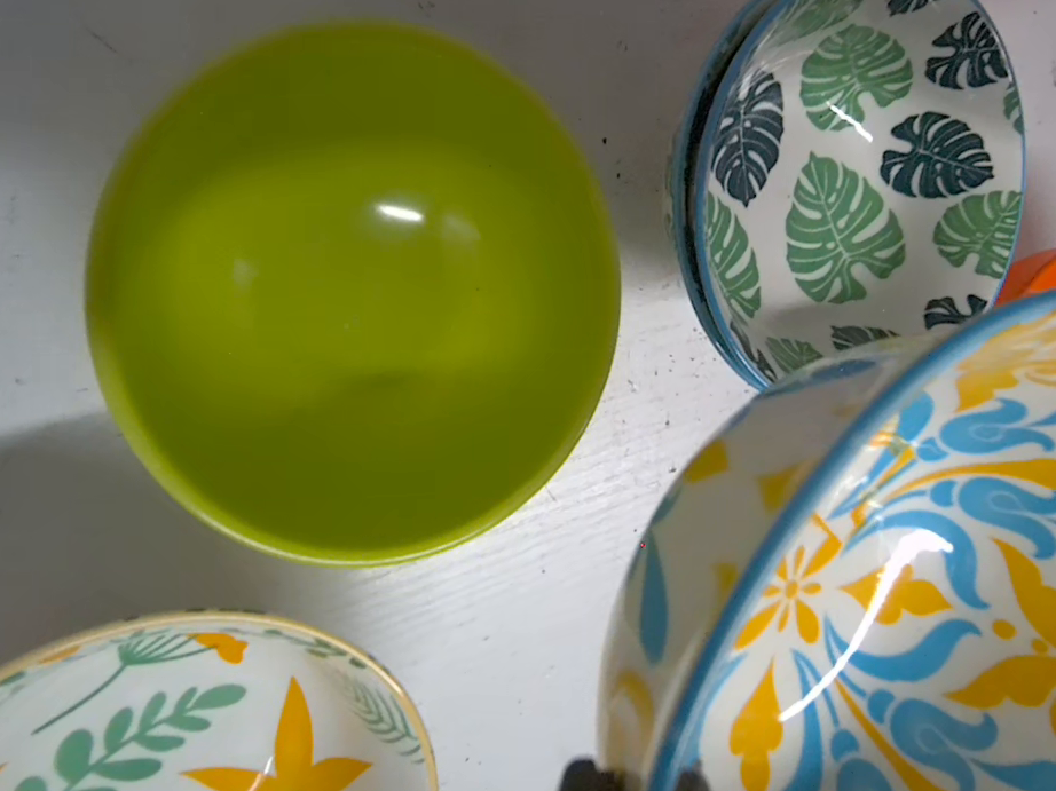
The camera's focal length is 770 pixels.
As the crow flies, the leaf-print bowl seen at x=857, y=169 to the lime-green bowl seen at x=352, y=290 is 15.9 centimeters.
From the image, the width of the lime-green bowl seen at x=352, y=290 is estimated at 10.7 centimeters.
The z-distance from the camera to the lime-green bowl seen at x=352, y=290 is 20.6 centimeters.
